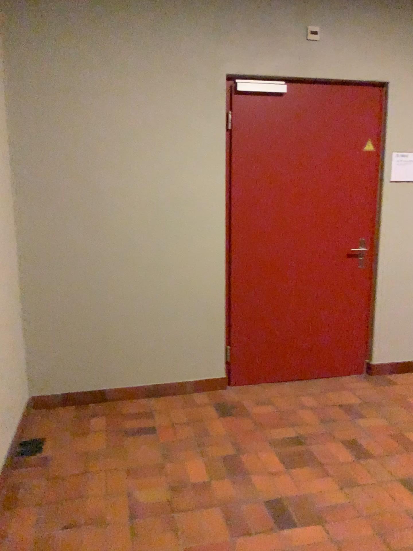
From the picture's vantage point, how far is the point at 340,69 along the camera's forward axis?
3.16 metres

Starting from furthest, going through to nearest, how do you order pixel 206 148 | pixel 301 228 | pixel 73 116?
1. pixel 301 228
2. pixel 206 148
3. pixel 73 116

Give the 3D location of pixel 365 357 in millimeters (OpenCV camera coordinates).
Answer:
(1270, 697, 3625)

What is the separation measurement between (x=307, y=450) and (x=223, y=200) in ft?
5.44

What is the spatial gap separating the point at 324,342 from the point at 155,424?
1482 mm

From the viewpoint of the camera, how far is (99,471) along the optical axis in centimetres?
234

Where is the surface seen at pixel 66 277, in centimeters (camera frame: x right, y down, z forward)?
(-91, 5, 299)

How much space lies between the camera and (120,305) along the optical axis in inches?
122

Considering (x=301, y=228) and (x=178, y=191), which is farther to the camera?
(x=301, y=228)

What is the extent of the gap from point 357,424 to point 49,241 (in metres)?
2.25

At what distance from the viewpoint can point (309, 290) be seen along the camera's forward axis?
3.43 meters

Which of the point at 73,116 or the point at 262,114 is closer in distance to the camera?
the point at 73,116

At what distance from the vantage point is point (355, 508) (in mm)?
2092

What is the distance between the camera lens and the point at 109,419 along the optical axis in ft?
9.38

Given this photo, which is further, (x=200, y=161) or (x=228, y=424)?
(x=200, y=161)

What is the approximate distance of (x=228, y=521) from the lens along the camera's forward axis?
201 cm

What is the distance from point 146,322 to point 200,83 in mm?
1627

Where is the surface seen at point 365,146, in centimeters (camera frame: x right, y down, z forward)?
(117, -90, 334)

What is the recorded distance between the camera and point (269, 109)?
3.12 metres

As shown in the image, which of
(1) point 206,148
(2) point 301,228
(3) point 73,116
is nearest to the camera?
(3) point 73,116

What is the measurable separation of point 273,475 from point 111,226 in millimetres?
1773

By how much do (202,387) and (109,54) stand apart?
2.31m

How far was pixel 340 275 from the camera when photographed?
11.4 ft
